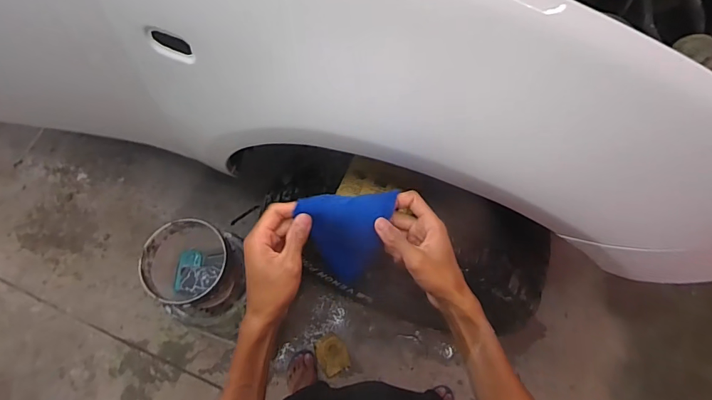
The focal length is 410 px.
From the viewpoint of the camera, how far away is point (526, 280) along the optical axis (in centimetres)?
93.6

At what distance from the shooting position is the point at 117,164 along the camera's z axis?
6.097 ft

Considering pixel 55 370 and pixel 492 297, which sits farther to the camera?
pixel 55 370

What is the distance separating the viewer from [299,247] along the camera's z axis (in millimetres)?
458

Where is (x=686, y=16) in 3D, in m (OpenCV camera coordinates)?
(0.651, -0.362, 0.802)

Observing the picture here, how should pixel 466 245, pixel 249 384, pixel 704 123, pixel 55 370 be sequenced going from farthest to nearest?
pixel 55 370 → pixel 466 245 → pixel 704 123 → pixel 249 384

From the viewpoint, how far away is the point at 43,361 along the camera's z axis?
1.52m

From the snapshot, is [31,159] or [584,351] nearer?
[584,351]

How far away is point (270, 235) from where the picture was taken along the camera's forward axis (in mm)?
466

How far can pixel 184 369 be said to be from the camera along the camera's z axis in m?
1.54

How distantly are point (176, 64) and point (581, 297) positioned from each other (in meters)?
1.66

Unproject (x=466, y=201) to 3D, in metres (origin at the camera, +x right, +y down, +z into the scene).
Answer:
(0.222, 0.002, 0.823)

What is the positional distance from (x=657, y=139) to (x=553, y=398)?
133.8cm

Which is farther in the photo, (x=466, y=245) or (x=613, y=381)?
(x=613, y=381)

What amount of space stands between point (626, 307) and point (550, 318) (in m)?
0.44

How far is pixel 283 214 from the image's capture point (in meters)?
0.47

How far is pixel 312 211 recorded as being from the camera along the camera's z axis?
0.46 meters

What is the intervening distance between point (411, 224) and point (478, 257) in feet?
1.37

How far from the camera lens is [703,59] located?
0.68 meters

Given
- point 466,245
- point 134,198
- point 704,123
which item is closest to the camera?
point 704,123

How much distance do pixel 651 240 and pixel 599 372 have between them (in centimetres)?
121.3

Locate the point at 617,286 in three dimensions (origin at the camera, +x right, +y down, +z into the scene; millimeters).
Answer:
(1104, 365, 1720)

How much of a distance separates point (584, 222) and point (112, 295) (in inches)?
67.01
